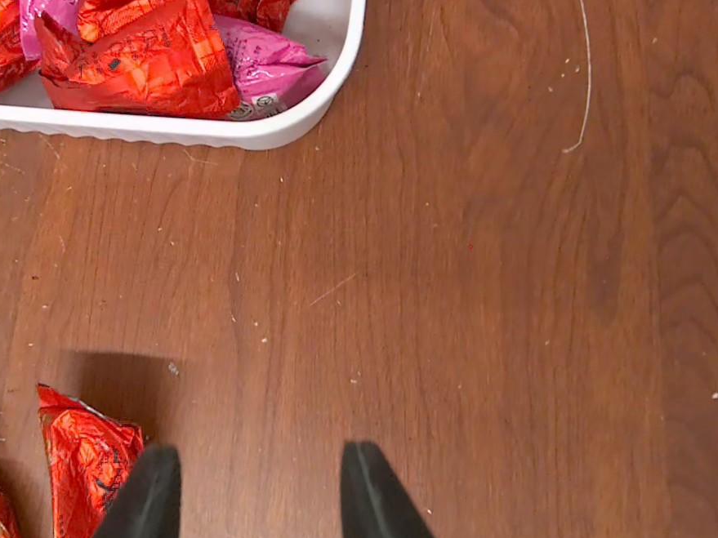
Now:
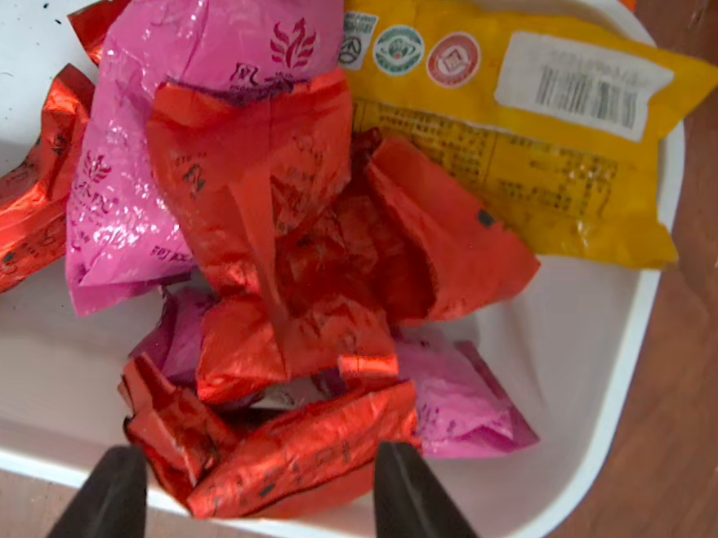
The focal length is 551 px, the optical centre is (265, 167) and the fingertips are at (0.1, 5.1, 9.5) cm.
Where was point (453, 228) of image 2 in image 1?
out of view
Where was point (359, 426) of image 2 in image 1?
[169, 17]
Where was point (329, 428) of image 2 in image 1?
[149, 18]
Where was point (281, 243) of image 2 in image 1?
out of view
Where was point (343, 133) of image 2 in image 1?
out of view
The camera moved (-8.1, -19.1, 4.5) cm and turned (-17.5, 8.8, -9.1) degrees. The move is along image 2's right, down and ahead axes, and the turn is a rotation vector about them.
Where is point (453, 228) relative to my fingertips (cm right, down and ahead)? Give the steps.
In image 1: out of view, so can't triangulate
Depth ≈ 14.6 cm
Right of the camera = (x - centre x) * depth / focal length = (453 - 265) * 14.6 / 551 = 5.0 cm
Down from the camera = (y - centre y) * depth / focal length = (228 - 167) * 14.6 / 551 = 1.6 cm
From the fingertips = (right, down, depth) - fingertips = (5.0, 1.6, 14.6) - (0.1, 5.1, 9.5) = (4.9, -3.5, 5.1) cm
Between the fingers? no
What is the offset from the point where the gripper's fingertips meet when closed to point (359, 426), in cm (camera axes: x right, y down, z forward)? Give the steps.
In image 1: (169, 17)
Lens distortion: small
Corrected for the turn = (169, 17) rotated by (17.5, -8.8, 9.1) degrees = (101, -223)
Shift in y = -223 - 426 = -649 px
Pixels from centre = -223 - 167 = -390 px
Depth = (focal length * move down - pixels from centre * move ahead) / shift = (551 * (-19.1) - (-390) * 4.5) / (-649) = (-10524.1 - (-1755)) / (-649) = -8769.1 / (-649) = 13.5 cm
Right of the camera ≈ 2.3 cm
Down from the camera ≈ 5.9 cm
From the fingertips = (right, down, depth) - fingertips = (2.3, 5.9, 13.5) - (0.1, 5.1, 9.5) = (2.2, 0.8, 4.0) cm
Between the fingers? no
